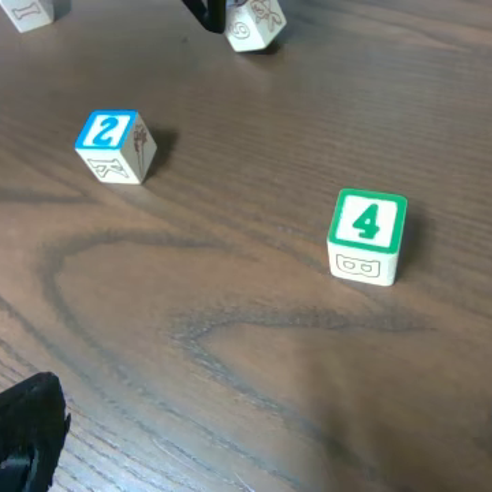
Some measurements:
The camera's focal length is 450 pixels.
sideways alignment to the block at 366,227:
Right: 39 millimetres
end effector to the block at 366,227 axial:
101 millimetres
